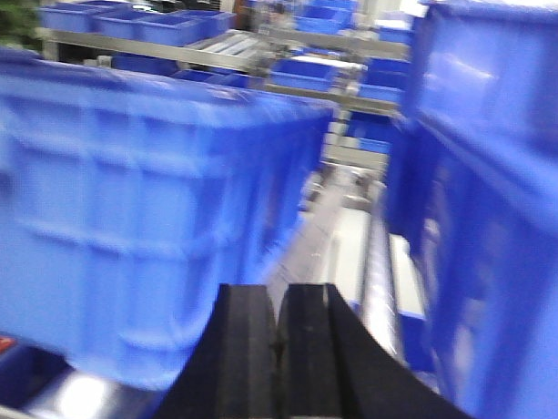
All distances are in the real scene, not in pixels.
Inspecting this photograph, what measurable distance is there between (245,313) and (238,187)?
20.1 cm

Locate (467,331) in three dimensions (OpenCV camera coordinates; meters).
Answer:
(0.112, 0.072, 0.273)

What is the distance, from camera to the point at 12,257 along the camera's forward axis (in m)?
0.276

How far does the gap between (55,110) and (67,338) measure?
13.6 cm

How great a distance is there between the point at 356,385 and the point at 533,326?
0.155 m

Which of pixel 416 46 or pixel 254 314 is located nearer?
pixel 254 314

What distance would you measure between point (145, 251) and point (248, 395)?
0.182m

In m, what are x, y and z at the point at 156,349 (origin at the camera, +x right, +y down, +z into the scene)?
(-0.071, 0.081, 0.266)

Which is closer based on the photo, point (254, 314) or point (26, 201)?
point (254, 314)

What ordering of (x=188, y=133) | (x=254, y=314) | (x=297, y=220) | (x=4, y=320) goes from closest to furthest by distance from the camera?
(x=254, y=314) < (x=188, y=133) < (x=4, y=320) < (x=297, y=220)

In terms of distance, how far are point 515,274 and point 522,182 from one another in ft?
0.139

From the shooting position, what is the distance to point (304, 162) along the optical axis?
0.558m

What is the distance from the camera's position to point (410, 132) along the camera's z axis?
0.599 meters

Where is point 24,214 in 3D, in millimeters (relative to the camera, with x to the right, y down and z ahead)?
(-147, 3, 262)

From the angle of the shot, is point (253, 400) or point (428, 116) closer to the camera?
point (253, 400)

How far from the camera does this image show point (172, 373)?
0.891 feet

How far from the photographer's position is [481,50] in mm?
593

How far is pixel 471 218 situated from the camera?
0.990ft

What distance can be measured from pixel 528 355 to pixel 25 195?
269mm

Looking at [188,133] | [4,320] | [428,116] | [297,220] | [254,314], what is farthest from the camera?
[297,220]

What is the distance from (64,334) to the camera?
276 millimetres

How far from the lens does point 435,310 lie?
1.178 feet

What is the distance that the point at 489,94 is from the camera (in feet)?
1.873
